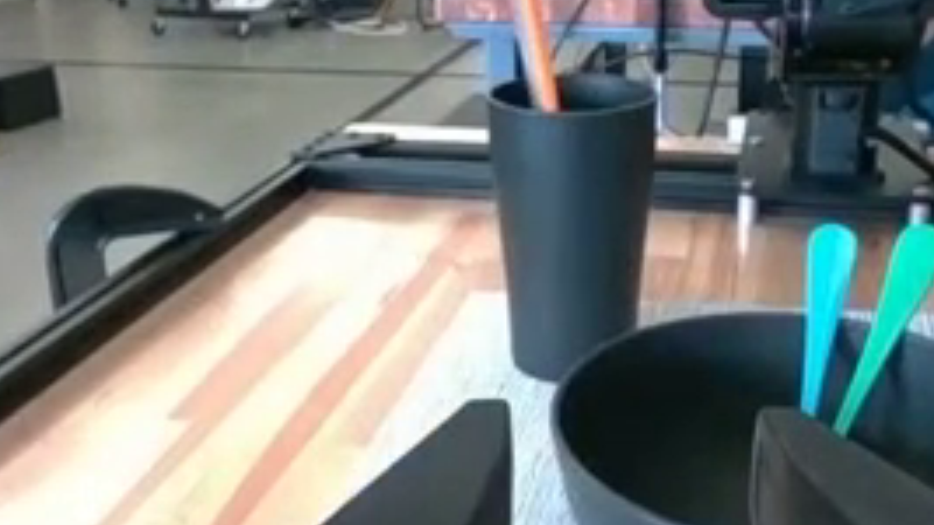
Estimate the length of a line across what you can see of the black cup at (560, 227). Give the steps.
Real size ≈ 6.5 cm
Edge pixels: (501, 227), (645, 227)
Apparent size = 645 - 501 = 144 px
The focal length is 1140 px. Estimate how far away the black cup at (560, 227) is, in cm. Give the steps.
Depth = focal length · real size / apparent size = 1140 · 6.5 / 144 = 51.5 cm
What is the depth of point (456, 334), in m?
0.59
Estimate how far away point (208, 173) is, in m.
3.26
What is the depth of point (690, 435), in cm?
41.2
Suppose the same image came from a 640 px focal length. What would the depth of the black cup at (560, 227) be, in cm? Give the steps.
Depth = focal length · real size / apparent size = 640 · 6.5 / 144 = 28.9 cm
